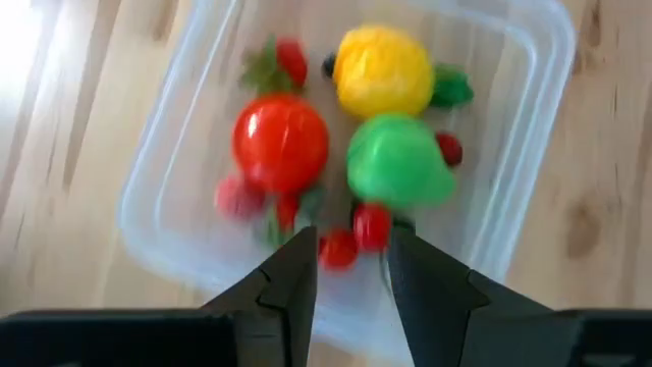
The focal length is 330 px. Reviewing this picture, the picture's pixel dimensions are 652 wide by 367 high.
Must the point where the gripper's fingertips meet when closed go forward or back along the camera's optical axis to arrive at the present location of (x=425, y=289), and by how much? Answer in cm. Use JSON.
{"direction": "back", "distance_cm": 3.4}

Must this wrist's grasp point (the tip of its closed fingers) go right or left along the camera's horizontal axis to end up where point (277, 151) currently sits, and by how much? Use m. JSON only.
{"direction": "left", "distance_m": 0.036}

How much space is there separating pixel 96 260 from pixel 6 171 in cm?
9.6

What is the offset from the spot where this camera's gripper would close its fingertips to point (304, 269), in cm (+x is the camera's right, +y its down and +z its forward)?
(-1.6, 0.0, -3.4)

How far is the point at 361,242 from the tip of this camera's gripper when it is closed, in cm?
7.6

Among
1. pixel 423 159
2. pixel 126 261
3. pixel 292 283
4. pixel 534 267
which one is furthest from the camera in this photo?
pixel 126 261

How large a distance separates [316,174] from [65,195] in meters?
0.184

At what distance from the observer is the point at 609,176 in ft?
0.656

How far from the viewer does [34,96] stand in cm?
24.0

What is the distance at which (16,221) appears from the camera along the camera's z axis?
0.231 meters

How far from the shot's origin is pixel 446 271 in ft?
0.242

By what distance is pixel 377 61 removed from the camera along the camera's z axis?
6.55 inches

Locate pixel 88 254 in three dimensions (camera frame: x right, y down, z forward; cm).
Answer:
(-16.5, 4.7, 22.5)

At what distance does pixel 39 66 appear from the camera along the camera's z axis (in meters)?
0.242

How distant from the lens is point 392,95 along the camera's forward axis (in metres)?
0.170

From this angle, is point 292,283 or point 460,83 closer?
point 292,283

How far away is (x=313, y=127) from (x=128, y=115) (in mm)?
146

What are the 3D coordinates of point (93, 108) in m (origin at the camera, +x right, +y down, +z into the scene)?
(-0.170, -0.056, 0.235)

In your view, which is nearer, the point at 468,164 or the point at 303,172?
the point at 303,172

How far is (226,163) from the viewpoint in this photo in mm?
222

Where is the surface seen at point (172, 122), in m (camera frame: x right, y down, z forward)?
(-0.109, -0.044, 0.229)

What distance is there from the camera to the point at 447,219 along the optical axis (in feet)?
0.671

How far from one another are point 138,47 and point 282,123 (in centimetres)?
14.9

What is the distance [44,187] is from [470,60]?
0.307 meters

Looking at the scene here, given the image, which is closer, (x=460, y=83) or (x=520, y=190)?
(x=460, y=83)

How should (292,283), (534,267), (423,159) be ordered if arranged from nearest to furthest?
1. (292,283)
2. (423,159)
3. (534,267)

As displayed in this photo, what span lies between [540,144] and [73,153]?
12.43 inches
